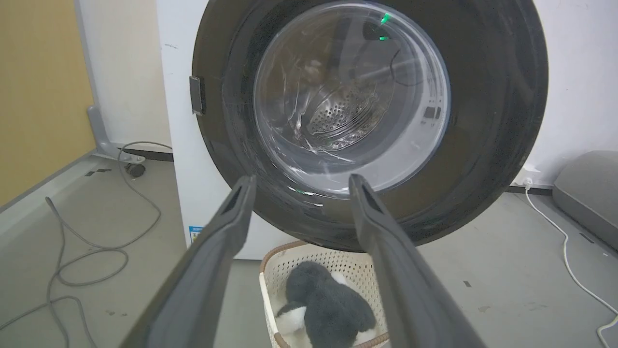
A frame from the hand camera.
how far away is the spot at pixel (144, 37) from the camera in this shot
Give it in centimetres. 82.5 centimetres
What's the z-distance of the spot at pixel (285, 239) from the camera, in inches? 23.8 inches
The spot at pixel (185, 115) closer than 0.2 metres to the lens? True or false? False
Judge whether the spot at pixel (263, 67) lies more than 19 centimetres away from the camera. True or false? True
